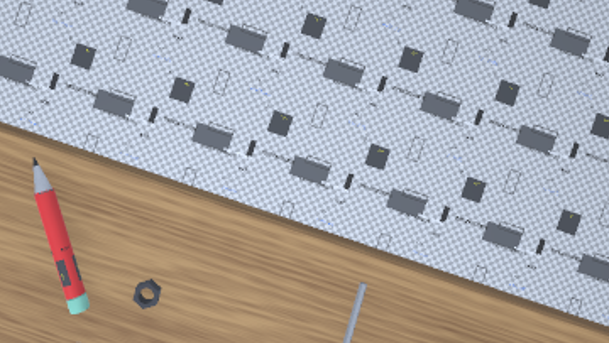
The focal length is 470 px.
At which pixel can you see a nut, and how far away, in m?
(142, 299), 0.327 m

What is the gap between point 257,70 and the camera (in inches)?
39.96

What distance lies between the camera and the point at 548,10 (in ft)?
3.48

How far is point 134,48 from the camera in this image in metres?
0.98

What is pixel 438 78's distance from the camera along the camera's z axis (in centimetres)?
105.4

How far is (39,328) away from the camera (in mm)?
326

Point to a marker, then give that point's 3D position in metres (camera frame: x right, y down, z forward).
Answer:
[60, 242], at (-0.163, 0.047, 0.309)

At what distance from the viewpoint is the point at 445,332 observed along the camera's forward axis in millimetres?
353

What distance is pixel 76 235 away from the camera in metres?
0.32
